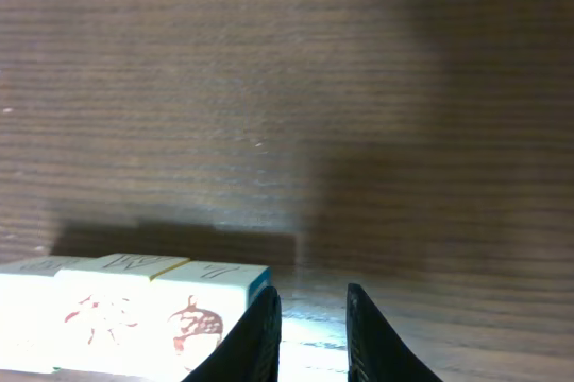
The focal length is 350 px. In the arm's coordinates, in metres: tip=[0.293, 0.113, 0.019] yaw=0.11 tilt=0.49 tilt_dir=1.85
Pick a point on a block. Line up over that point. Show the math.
Block: pixel (13, 345)
Spot straight below the gripper: (313, 289)
Gap right in the image ≈ -0.087 m
Gap up in the image ≈ -0.012 m
Image right, in the arm's axes = (cos(yaw), sin(yaw)) = (cos(0.11), sin(0.11)) = (0.994, 0.110)
Image up, in the arm's axes = (-sin(yaw), cos(yaw)) = (-0.110, 0.994)
Move = gap right * image right + gap up * image up = -0.087 * (0.994, 0.110) + (-0.012) * (-0.110, 0.994) = (-0.085, -0.021) m
Target = tip + move = (0.293, 0.113) + (-0.085, -0.021) = (0.208, 0.092) m
Length of the move = sqrt((-0.085)^2 + (-0.021)^2) = 0.088 m
Already lined up (within 0.02 m)? 0.088 >= 0.02, so no
